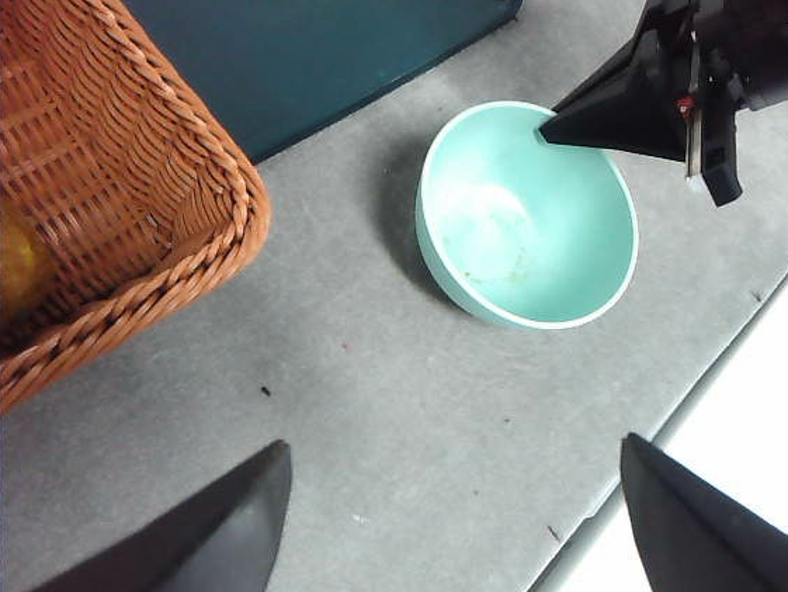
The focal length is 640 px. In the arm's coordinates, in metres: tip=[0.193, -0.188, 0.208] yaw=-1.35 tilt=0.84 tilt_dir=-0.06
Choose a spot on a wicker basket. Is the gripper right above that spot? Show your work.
Wicker basket: at (96, 203)
Where the gripper would land: (335, 539)
Error right in the picture: about -0.121 m
Error up in the picture: about 0.137 m
Picture right, in the arm's axes = (cos(yaw), sin(yaw)) = (cos(-1.35), sin(-1.35)) = (0.219, -0.976)
Picture up, in the arm's axes = (-sin(yaw), cos(yaw)) = (0.976, 0.219)
Move = error right * picture right + error up * picture up = -0.121 * (0.219, -0.976) + 0.137 * (0.976, 0.219) = (0.107, 0.148) m
Goal = tip + move = (0.193, -0.188) + (0.107, 0.148) = (0.300, -0.040) m
Length of the move = sqrt(0.107^2 + 0.148^2) = 0.183 m
Lined up (within 0.02 m)? 0.183 >= 0.02, so no
